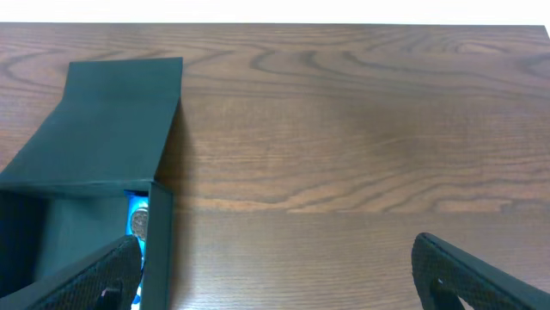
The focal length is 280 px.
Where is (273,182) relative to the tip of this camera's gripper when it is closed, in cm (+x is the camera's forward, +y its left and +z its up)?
(33.5, -0.2, -1.0)

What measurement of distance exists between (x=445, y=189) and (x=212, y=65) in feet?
1.429

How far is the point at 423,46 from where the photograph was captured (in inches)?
20.14

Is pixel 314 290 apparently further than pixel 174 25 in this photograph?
No

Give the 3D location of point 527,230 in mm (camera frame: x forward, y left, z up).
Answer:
(410, -377, -114)

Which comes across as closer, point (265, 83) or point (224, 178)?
point (224, 178)

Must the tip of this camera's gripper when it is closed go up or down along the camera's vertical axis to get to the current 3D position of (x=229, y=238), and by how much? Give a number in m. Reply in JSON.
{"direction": "down", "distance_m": 0.089}

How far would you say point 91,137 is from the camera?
0.405 m

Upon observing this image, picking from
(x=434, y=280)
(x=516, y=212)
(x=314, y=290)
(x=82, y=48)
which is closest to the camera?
(x=434, y=280)

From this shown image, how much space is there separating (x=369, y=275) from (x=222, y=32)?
476 millimetres

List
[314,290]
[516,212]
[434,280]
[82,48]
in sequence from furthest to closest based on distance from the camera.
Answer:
[82,48] → [516,212] → [314,290] → [434,280]

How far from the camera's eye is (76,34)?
20.27 inches

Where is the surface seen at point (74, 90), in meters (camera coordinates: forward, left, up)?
(0.477, 0.341, 0.108)

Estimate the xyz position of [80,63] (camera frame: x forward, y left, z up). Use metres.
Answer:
(0.495, 0.344, 0.161)

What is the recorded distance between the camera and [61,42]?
51.0 centimetres

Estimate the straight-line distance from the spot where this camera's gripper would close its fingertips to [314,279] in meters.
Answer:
0.330

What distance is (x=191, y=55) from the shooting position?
0.503m

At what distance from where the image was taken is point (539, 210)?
1.374 feet

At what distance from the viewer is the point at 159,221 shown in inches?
14.45

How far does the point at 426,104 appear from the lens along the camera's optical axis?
1.557 feet

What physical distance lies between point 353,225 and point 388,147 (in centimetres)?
13.9

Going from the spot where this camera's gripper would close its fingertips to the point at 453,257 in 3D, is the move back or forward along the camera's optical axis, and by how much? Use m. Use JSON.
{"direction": "back", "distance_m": 0.022}

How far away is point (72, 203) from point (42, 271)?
0.318ft

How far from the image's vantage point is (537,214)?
0.417m

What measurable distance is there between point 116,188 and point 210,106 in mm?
191

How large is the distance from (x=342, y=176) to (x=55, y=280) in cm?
40.0

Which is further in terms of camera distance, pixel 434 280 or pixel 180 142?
pixel 180 142
